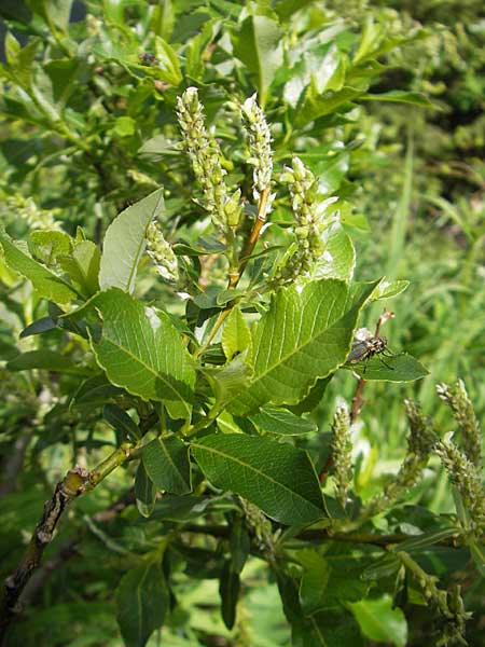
For a 0.77 centimetres opening, is the green leaf at 300,342 narrow enough?
=> No.
How far into the scene is the green leaf at 300,342, counting from the camera? Round it. Answer in a sentence.
=> In camera coordinates, the green leaf at 300,342 has a depth of 22 centimetres.
